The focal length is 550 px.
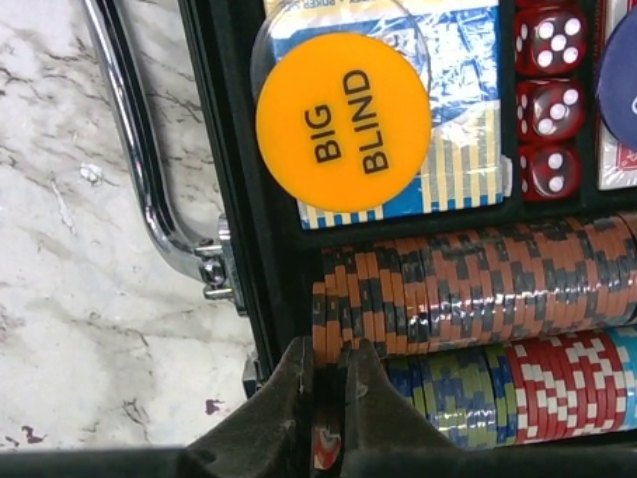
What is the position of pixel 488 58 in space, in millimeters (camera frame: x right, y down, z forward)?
(49, -52, 158)

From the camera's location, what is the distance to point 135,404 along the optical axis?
0.768ft

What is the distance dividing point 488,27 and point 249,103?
71 mm

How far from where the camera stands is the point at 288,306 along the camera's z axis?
0.172m

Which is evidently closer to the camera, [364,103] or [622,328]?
[364,103]

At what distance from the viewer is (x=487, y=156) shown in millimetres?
168

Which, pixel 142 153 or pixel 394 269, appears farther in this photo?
pixel 142 153

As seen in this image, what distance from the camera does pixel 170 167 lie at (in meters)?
0.200

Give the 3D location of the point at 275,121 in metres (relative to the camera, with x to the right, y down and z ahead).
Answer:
(-0.011, -0.032, 0.155)

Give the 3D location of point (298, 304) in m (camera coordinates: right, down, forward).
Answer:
(-0.006, 0.021, 0.175)

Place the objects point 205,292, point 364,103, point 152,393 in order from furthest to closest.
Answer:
point 152,393
point 205,292
point 364,103

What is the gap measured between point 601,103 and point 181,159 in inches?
5.39

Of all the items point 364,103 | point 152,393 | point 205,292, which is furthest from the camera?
point 152,393

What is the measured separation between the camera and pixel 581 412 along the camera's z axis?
0.580 ft

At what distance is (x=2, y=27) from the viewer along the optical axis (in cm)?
18.6

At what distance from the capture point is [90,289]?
21.6cm

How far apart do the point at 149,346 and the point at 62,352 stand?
0.035 meters

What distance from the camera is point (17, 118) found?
196 mm

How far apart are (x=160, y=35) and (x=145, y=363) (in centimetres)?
12.5

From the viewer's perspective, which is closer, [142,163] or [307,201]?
[307,201]

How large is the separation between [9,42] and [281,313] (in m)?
0.123

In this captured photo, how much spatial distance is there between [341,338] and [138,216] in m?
0.096

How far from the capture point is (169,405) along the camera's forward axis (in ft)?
0.767
